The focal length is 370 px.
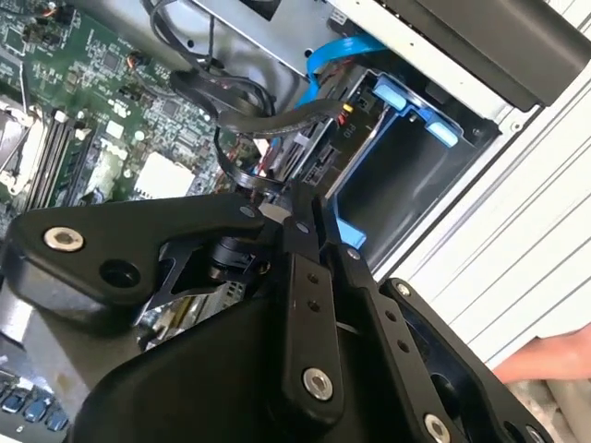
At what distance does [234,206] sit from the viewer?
0.110 m

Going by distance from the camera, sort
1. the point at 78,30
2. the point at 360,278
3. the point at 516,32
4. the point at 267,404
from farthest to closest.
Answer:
the point at 78,30 → the point at 516,32 → the point at 360,278 → the point at 267,404

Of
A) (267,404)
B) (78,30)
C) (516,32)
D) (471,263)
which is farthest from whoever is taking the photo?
(471,263)

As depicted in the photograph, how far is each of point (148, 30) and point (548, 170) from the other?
14.64 inches

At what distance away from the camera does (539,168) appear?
12.92 inches

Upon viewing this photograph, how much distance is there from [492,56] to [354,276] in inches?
4.52

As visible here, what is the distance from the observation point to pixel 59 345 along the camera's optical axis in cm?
6.3

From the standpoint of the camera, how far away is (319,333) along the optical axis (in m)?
0.078

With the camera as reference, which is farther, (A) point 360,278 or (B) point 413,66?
(B) point 413,66

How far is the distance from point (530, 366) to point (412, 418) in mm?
613

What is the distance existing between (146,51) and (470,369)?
332 millimetres

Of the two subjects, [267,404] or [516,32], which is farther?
[516,32]

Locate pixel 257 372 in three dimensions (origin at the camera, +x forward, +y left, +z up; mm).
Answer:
(71, 7, -30)

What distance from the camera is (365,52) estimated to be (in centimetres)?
16.2

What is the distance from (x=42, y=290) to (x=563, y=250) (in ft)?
1.427

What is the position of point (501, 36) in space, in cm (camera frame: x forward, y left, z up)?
(15.0, -8.6, 7.6)

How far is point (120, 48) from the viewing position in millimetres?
302

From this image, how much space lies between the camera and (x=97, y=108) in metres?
0.324

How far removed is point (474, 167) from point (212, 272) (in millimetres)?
136

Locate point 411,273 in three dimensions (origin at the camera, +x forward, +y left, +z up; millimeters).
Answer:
(390, -125, -57)

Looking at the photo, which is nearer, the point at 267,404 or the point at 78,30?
the point at 267,404

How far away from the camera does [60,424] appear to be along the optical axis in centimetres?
33.2

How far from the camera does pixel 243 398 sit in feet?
0.213
